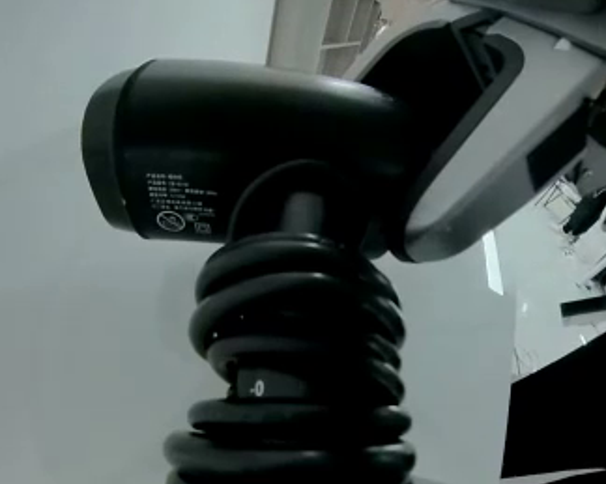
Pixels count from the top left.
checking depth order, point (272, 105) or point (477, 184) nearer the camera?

point (477, 184)

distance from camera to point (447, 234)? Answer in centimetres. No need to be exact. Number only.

8

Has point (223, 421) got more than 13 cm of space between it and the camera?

nope

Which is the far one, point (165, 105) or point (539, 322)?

point (539, 322)

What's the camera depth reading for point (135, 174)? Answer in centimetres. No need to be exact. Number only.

10

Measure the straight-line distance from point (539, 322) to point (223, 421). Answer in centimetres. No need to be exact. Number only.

185

